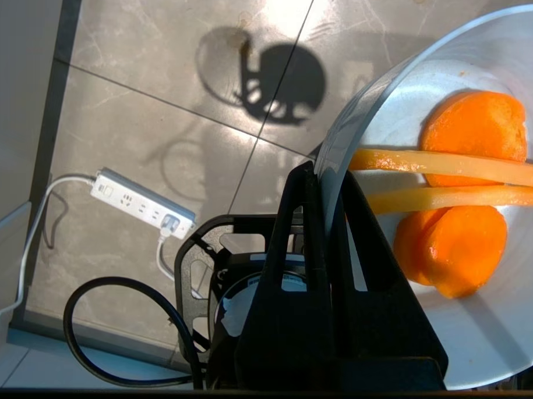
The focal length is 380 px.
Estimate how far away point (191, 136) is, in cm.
75.3
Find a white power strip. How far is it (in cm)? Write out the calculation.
Location: (117, 191)
Edges: (136, 218), (150, 190)
Size in pixels = sqrt((150 - 136)**2 + (218 - 190)**2) = 31 px
Actual size ~ 6.4 cm
Depth = focal length * actual size / size in pixels = 380 * 6.4 / 31 = 78.5 cm
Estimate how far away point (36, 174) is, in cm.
75.9
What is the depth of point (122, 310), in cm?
92.1
